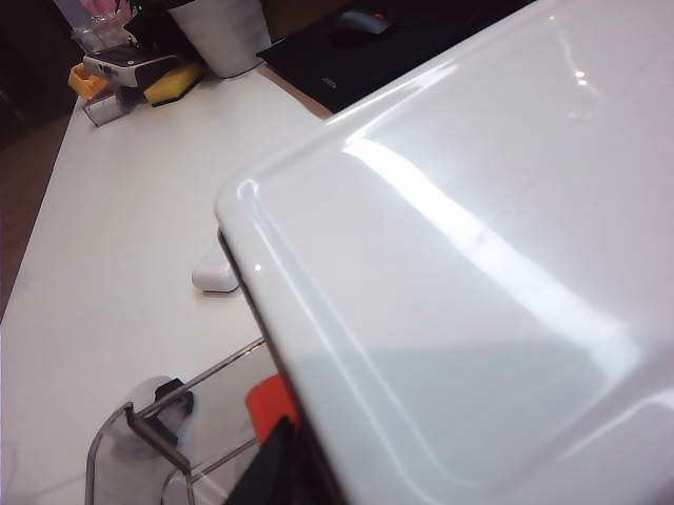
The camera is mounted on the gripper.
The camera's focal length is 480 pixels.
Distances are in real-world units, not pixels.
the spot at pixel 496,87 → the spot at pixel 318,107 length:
501 millimeters.
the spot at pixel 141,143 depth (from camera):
770 millimeters.
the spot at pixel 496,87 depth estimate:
136 millimeters.
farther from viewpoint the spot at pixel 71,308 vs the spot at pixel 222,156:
The spot at pixel 222,156.
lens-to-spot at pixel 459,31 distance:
572 millimeters.
